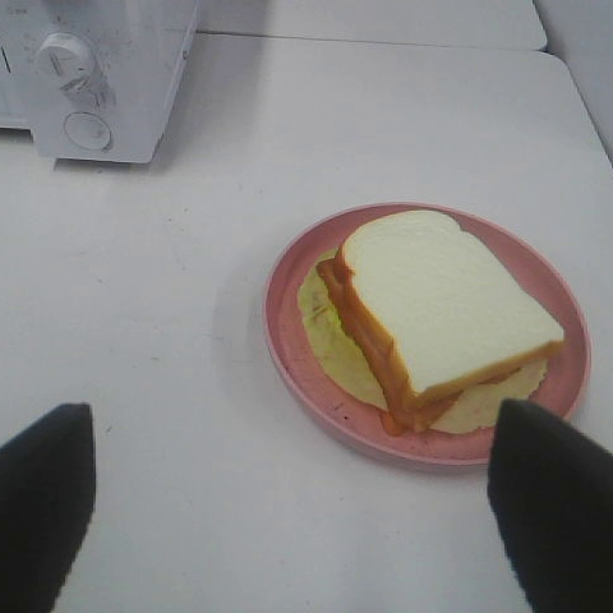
Query: How far is it, along the gripper's heading, from the fingertips to the plate @ (x=294, y=351)? A rough figure will do.
Result: 26 centimetres
